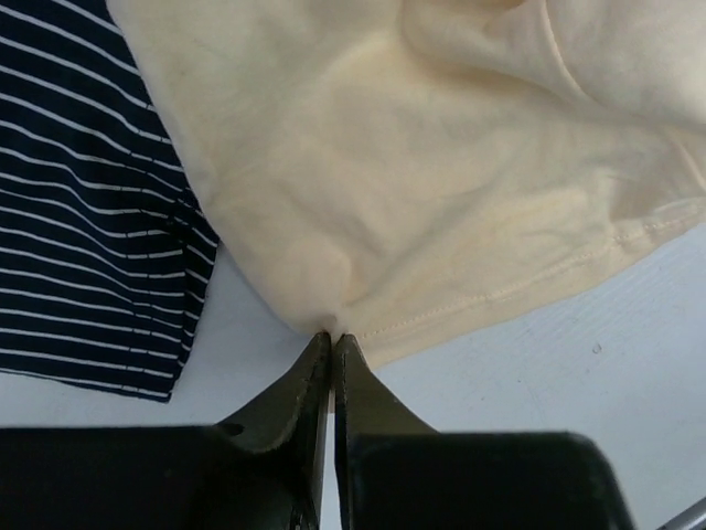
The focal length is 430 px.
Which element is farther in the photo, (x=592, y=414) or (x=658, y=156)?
(x=592, y=414)

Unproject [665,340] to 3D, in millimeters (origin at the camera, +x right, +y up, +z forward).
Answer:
(138, -33, 192)

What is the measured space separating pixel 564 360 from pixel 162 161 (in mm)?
172

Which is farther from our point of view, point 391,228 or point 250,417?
point 391,228

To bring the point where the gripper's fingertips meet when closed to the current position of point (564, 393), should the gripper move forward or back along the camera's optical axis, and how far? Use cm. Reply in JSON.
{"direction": "forward", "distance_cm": 4.5}

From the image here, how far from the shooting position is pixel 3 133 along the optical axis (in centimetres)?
11.0

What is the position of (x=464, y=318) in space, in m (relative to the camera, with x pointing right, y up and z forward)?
(0.039, -0.019, 0.160)

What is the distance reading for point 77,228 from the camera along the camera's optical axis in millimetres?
123

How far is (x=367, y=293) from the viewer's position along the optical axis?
14.7cm

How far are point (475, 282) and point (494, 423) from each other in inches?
3.06

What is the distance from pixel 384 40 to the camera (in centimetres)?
11.8

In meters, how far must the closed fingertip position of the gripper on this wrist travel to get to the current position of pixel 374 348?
0.02

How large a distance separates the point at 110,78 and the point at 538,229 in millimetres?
136

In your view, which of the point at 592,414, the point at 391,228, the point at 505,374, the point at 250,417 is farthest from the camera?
the point at 592,414

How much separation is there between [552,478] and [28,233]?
5.69 inches

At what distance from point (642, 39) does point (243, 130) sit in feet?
0.38

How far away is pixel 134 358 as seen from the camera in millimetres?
143

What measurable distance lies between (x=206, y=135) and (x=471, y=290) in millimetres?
100

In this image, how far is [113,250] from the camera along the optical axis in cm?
12.6

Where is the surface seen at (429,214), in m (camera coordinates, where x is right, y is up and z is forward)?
(0.023, 0.017, 0.140)

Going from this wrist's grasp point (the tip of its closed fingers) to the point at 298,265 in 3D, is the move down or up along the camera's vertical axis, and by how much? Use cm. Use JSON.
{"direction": "up", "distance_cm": 2.5}

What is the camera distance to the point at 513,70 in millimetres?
123

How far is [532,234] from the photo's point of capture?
0.15 m

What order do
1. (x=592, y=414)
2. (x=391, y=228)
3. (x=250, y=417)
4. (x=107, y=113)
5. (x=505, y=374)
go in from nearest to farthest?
(x=250, y=417)
(x=107, y=113)
(x=391, y=228)
(x=505, y=374)
(x=592, y=414)

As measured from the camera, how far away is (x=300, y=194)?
129mm

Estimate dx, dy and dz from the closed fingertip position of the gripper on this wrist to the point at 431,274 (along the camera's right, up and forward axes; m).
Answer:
(0.033, 0.022, 0.001)

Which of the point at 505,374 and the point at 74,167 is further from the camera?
the point at 505,374
